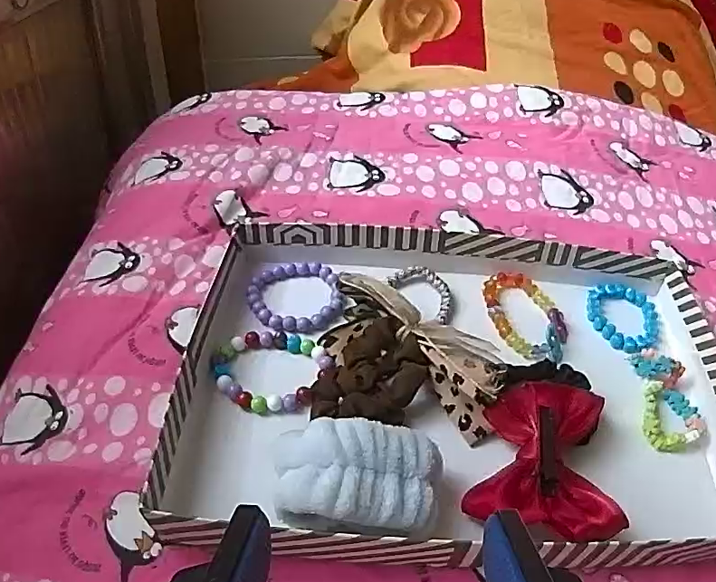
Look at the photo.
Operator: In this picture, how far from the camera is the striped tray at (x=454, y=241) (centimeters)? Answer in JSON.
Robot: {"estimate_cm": 39.0}
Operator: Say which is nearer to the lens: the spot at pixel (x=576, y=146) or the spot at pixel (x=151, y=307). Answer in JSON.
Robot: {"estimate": "spot at pixel (x=151, y=307)"}
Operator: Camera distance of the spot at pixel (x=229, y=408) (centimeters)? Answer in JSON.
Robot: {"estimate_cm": 31.2}
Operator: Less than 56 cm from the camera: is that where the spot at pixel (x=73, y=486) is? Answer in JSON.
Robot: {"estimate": true}
